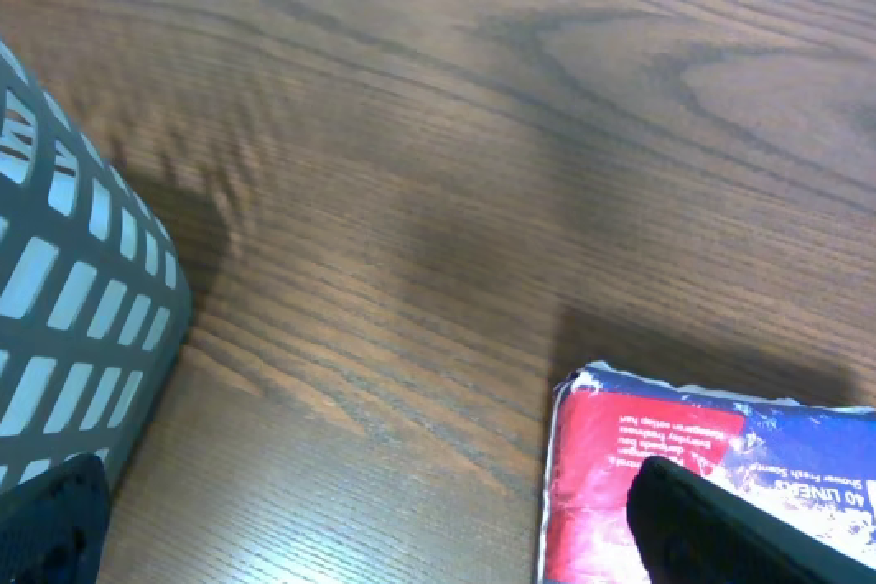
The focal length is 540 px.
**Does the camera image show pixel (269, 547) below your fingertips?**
Yes.

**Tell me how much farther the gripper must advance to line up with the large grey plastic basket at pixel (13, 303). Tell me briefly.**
6.5 cm in the pointing direction.

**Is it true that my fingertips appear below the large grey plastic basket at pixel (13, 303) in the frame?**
Yes.

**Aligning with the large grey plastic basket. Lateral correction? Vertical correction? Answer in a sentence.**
Correction is 10.1 cm to the left and 0.4 cm up.

